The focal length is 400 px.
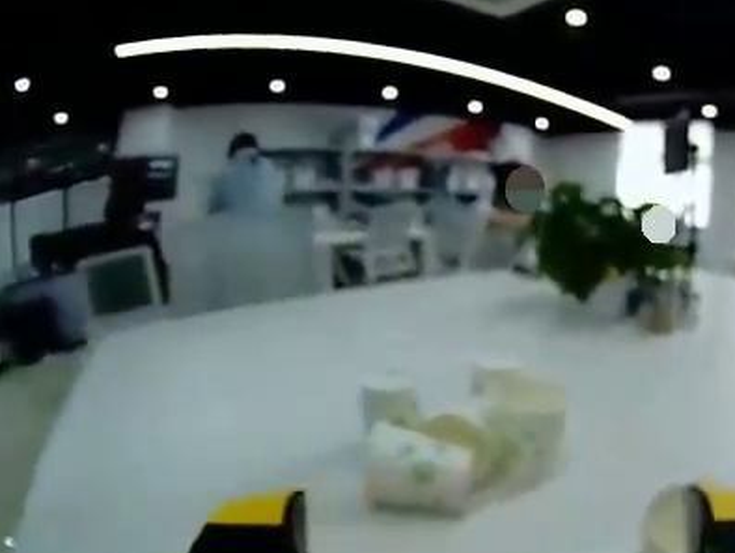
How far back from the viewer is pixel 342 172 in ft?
17.20

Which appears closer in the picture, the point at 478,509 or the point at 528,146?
the point at 478,509

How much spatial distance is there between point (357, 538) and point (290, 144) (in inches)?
202.23

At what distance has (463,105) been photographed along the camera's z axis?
5763 mm

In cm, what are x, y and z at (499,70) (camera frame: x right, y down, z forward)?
(141.7, -258.4, 425.5)

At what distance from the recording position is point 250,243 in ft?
3.65

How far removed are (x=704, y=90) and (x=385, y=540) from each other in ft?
17.41

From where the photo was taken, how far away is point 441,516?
283 mm

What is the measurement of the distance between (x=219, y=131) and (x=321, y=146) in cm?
140.2

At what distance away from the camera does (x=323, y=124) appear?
200.03 inches

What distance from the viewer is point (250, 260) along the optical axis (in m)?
1.11

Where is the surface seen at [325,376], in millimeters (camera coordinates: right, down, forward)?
(-68, 148, 593)

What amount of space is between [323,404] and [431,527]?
0.26 m

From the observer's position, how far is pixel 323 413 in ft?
1.58

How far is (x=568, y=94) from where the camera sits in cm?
441.9

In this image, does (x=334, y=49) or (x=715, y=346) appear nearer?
(x=715, y=346)

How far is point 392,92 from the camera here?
530.4 cm

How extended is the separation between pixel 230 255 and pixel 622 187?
5.78 metres

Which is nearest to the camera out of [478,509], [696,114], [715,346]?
[478,509]

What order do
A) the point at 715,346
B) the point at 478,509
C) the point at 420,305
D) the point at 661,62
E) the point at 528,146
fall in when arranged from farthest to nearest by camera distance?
the point at 528,146, the point at 661,62, the point at 420,305, the point at 715,346, the point at 478,509

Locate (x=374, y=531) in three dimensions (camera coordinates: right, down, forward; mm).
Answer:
(-7, 201, 275)

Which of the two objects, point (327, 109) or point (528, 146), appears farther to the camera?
point (528, 146)
